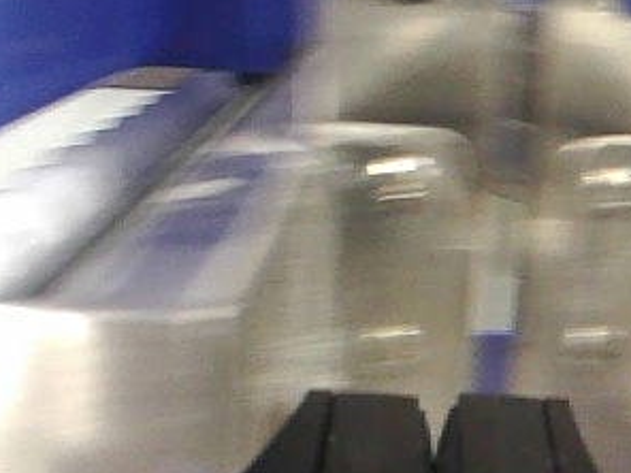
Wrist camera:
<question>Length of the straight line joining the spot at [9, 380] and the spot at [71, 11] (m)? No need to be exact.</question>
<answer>0.28 m</answer>
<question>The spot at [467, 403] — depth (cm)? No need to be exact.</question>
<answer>11 cm</answer>
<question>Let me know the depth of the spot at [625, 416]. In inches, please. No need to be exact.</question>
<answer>12 in</answer>
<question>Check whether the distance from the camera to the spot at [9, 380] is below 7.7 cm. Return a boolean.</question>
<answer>False</answer>
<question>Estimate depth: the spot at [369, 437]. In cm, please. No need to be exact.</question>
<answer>11 cm</answer>
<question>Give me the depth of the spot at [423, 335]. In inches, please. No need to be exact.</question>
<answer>12 in</answer>
